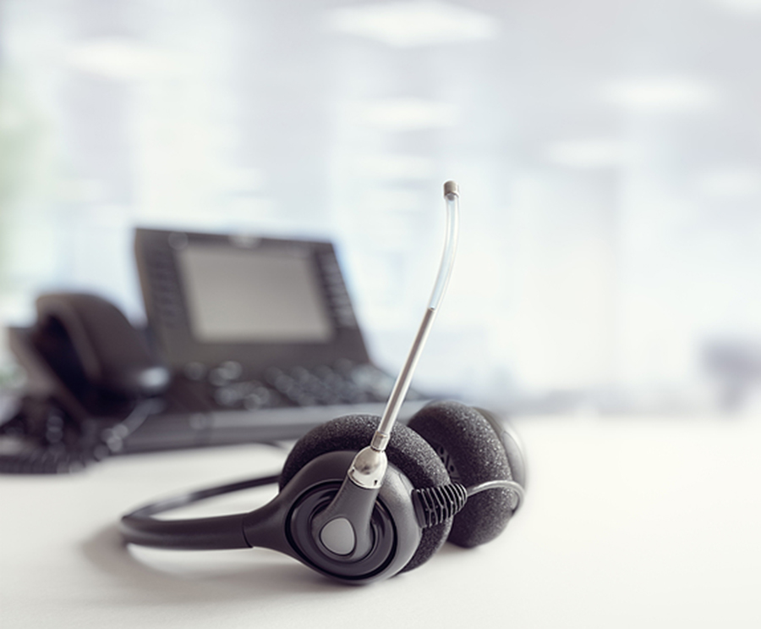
| depth difference (the phone keypad @ x=292, y=386 farther than the metal microphone arm @ x=376, y=453) | 12.2 inches |
| straight-line distance the phone display screen @ x=253, y=296 to the foam ear cushion @ x=396, y=454 | 14.5 inches |
| less depth (the spot at pixel x=383, y=284 vs the phone display screen @ x=253, y=296) | the phone display screen @ x=253, y=296 |
